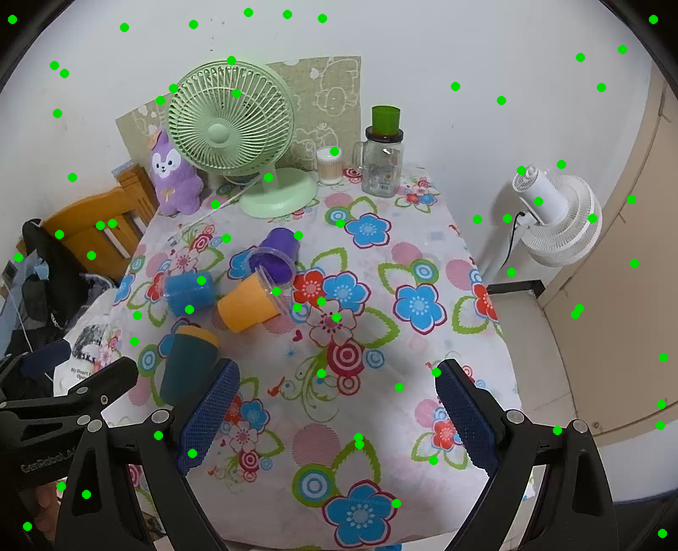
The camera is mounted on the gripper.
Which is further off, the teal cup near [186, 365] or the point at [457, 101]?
The point at [457, 101], it's more distant.

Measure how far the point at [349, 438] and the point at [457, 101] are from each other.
Straight line: 70.3cm.

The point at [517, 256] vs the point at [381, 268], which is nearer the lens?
The point at [381, 268] is closer.

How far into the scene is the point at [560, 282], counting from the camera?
96.8cm, roughly.

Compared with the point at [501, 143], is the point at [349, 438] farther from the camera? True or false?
false

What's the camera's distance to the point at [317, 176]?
The depth is 58.2cm.

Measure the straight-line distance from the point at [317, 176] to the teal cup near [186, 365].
About 49.5cm apart.

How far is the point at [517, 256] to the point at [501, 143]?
Just about 65.2cm.

